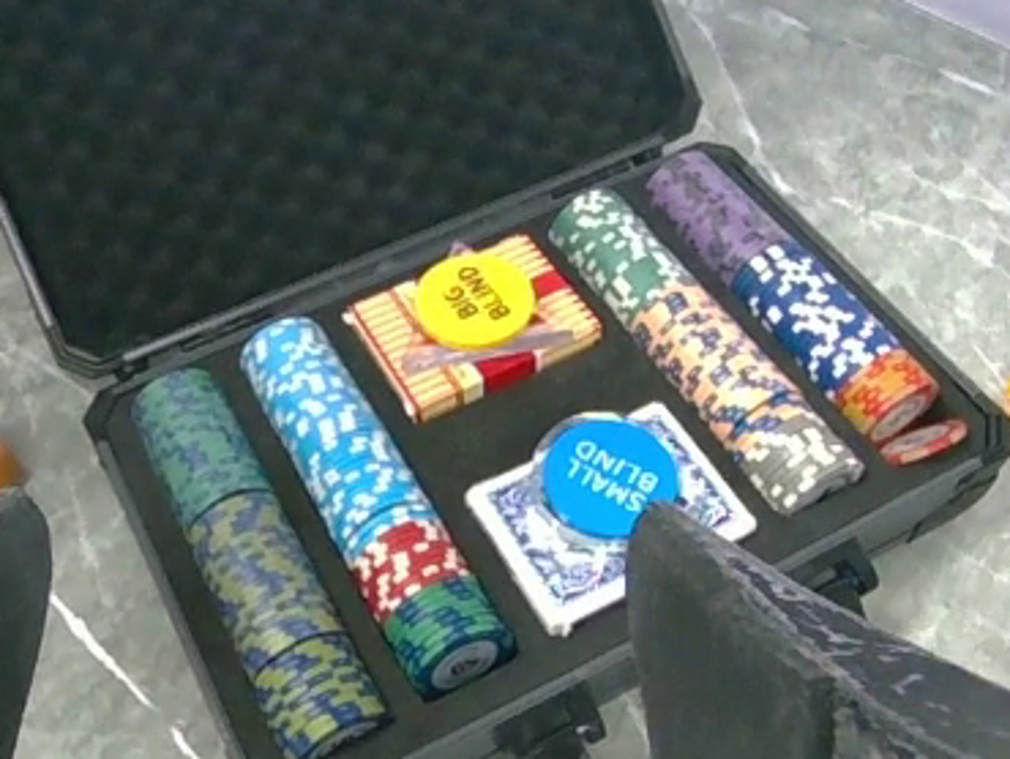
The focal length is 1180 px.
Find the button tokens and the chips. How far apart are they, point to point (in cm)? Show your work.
Button tokens: pixel (601, 462), depth ≈ 44.3 cm
Chips: pixel (334, 498), depth ≈ 45.5 cm
Difference across the image ≈ 10.2 cm
Depth difference = 45.5 - 44.3 = 1.2 cm
Distance = √(difference across the image² + depth difference²) = √(10.2² + 1.2²) = 10.3 cm
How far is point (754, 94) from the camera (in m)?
0.674
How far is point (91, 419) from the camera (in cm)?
50.1
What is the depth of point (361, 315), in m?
0.514
